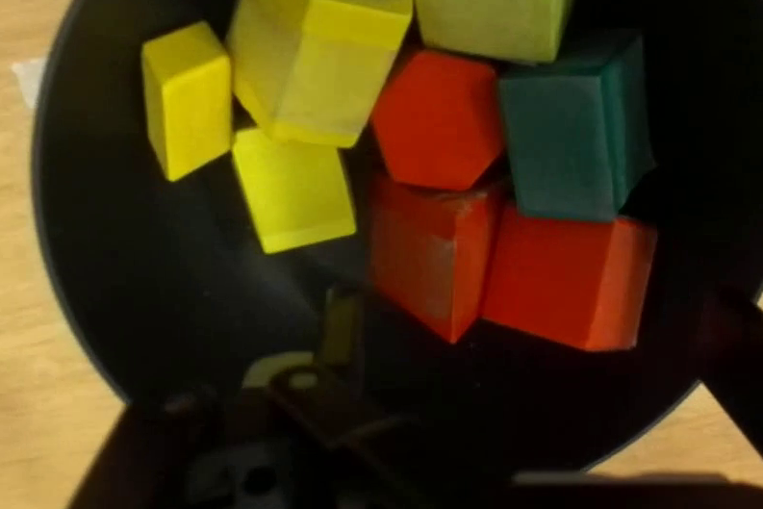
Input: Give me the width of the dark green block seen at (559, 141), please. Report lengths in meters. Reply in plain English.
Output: The width of the dark green block seen at (559, 141) is 0.038 meters.
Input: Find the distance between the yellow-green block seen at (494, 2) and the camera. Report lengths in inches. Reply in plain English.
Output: The distance between the lens and the yellow-green block seen at (494, 2) is 6.3 inches.
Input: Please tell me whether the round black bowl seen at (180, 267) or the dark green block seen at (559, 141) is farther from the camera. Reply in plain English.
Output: Depth comparison of the round black bowl seen at (180, 267) and the dark green block seen at (559, 141): the farther is the round black bowl.
